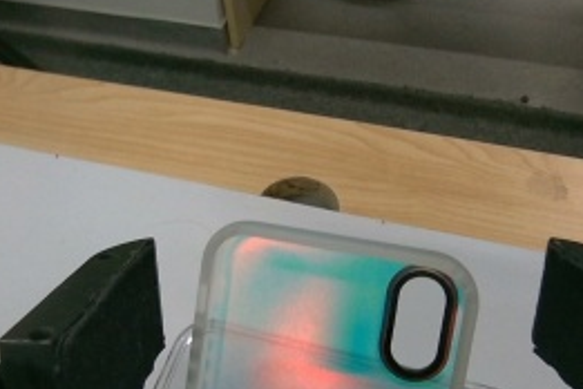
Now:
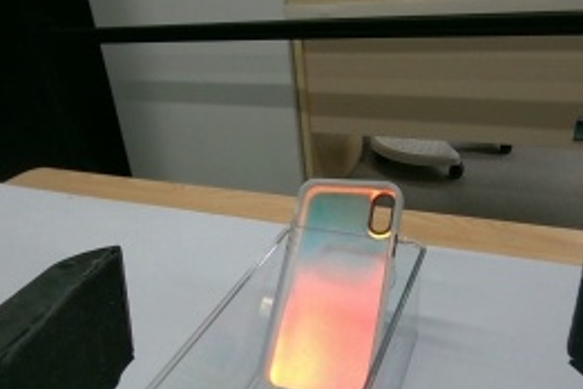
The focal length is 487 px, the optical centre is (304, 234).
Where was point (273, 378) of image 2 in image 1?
out of view
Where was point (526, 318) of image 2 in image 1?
out of view
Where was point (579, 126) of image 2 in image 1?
out of view
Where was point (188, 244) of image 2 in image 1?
[11, 236]
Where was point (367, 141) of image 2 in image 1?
out of view
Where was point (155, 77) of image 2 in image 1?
out of view
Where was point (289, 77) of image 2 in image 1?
out of view
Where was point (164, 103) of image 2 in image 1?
out of view
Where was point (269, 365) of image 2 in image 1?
out of view
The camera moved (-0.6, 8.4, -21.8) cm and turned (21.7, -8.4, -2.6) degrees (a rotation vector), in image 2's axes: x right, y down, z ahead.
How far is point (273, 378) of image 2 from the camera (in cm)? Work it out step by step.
Match in image 1: out of view, so can't triangulate
Depth by eye ≈ 31.1 cm
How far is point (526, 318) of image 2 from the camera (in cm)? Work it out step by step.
Match in image 1: out of view, so can't triangulate
Depth by eye ≈ 34.7 cm
